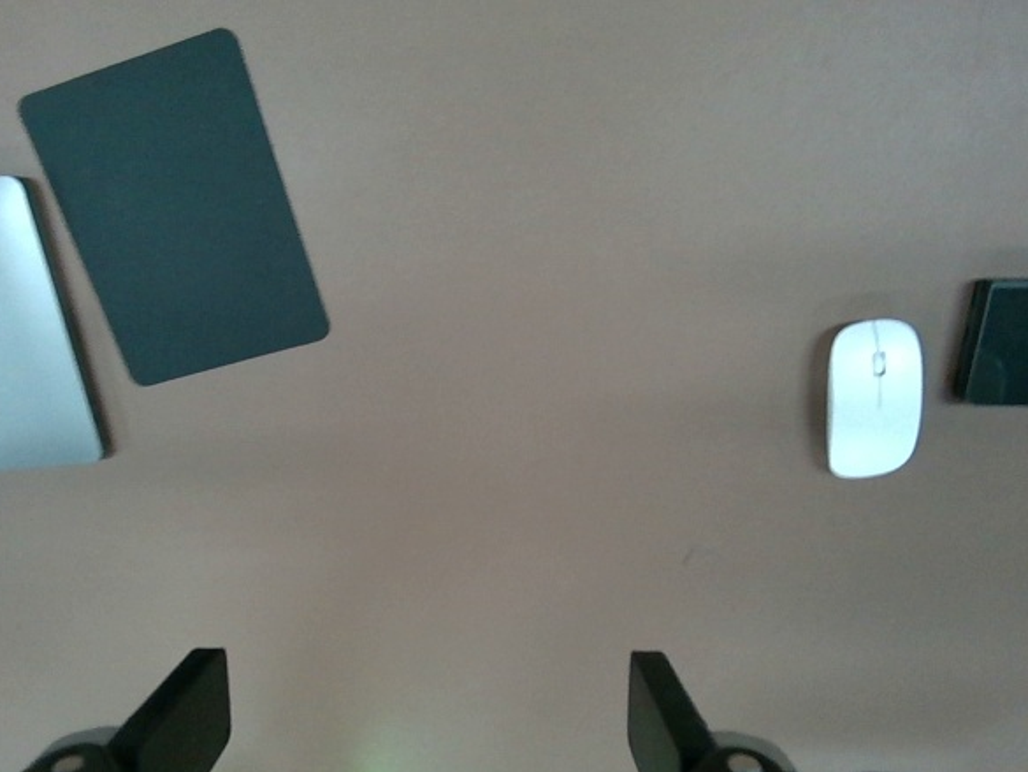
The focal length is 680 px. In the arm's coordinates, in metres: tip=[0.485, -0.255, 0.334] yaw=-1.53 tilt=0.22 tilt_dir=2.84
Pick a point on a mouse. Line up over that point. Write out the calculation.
Mouse: at (874, 414)
Going straight down, the gripper lands at: (491, 378)
Gap right in the picture ≈ 0.259 m
Gap up in the picture ≈ -0.019 m
Picture right, in the arm's axes = (cos(yaw), sin(yaw)) = (cos(-1.53), sin(-1.53)) = (0.041, -0.999)
Picture up, in the arm's axes = (-sin(yaw), cos(yaw)) = (0.999, 0.041)
Move = gap right · picture right + gap up · picture up = 0.259 · (0.041, -0.999) + (-0.019) · (0.999, 0.041) = (-0.008, -0.260) m
Goal = tip + move = (0.485, -0.255) + (-0.008, -0.260) = (0.477, -0.515) m
Distance to move = √((-0.008)² + (-0.260)²) = 0.260 m
Already lined up (within 0.02 m)? 0.260 ≥ 0.02, so no
